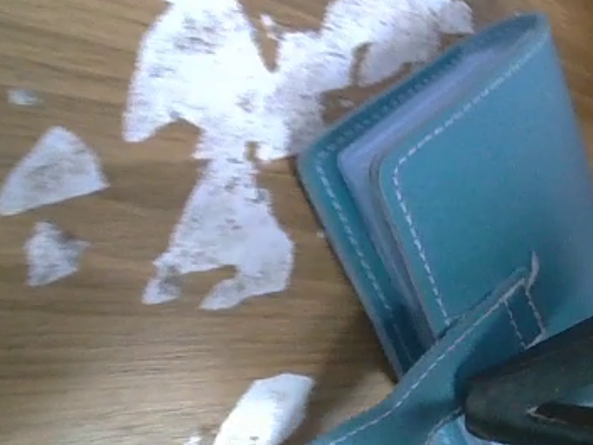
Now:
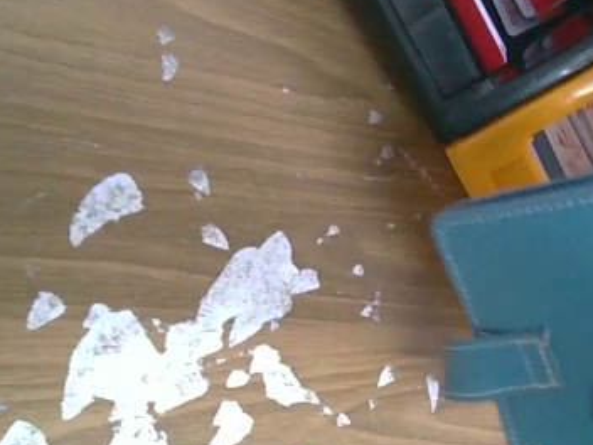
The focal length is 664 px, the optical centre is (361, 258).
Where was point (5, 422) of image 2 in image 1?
[36, 124]
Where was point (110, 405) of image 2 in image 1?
[195, 133]
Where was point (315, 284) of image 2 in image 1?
[469, 26]
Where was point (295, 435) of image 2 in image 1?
hidden
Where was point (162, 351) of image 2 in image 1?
[272, 68]
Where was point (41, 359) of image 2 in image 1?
[96, 35]
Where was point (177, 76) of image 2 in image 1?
out of view
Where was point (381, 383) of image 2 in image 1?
hidden
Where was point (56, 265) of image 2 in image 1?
out of view
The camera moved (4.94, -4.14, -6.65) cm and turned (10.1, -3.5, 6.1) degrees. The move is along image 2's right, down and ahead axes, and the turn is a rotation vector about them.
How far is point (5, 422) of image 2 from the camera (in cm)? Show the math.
Match in image 1: (36, 124)
Lens distortion: small
Corrected for the turn = (36, 124) rotated by (-10.1, 3.5, -6.1) degrees = (84, 276)
Shift in y = 276 - 422 = -146 px
Pixels from centre = 276 - 258 = 18 px
Depth = (focal length * move down - pixels from centre * move ahead) / shift = (664 * (-4.14) - 18 * (-6.65)) / (-146) = (-2748.96 - (-119.7)) / (-146) = -2629.26 / (-146) = 18.0 cm
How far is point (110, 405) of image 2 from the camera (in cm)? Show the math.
Match in image 1: (195, 133)
Lens distortion: small
Corrected for the turn = (195, 133) rotated by (-10.1, 3.5, -6.1) degrees = (234, 268)
Shift in y = 268 - 405 = -137 px
Pixels from centre = 268 - 258 = 10 px
Depth = (focal length * move down - pixels from centre * move ahead) / shift = (664 * (-4.14) - 10 * (-6.65)) / (-137) = (-2748.96 - (-66.5)) / (-137) = -2682.46 / (-137) = 19.6 cm
